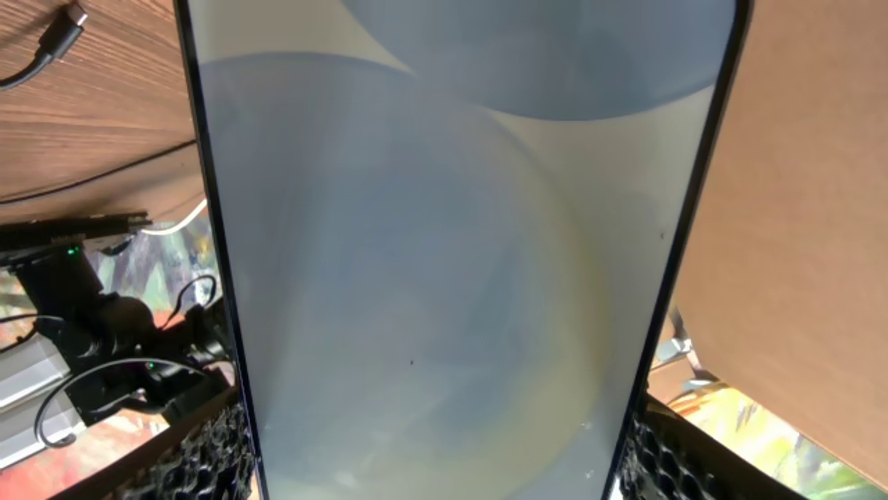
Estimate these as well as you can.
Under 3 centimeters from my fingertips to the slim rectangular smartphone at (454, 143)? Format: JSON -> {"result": false}
